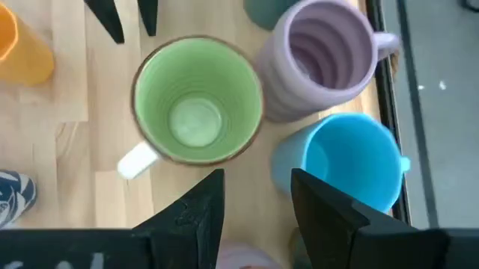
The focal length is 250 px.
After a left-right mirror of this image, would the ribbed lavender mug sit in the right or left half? Left
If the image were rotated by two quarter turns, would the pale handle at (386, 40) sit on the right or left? Left
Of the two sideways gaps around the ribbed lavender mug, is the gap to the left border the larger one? Yes
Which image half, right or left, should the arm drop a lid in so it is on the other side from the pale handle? Left
